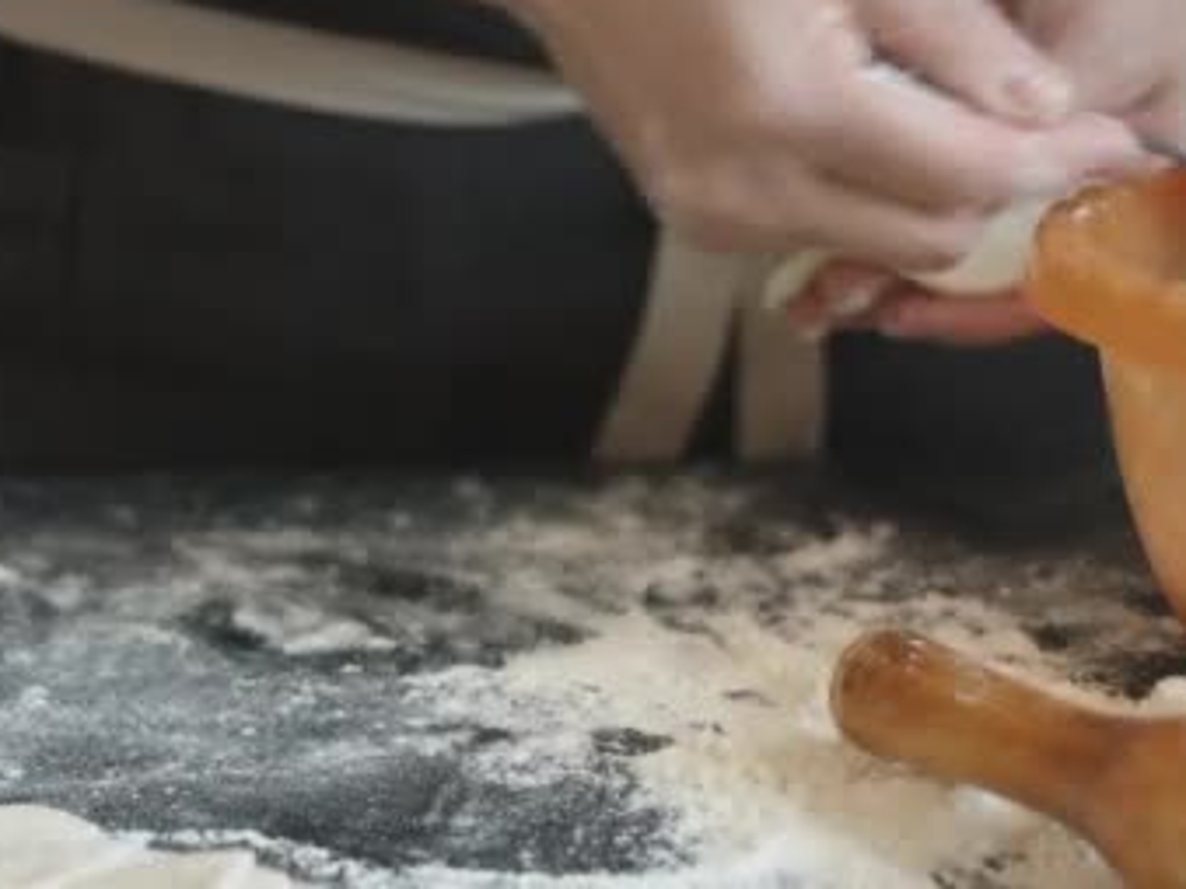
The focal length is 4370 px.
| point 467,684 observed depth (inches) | 40.1 |
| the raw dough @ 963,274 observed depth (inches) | 43.5 |
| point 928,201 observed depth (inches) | 40.2 |
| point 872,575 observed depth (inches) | 43.8 |
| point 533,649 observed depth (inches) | 41.1 |
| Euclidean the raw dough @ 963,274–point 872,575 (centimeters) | 8.0 |
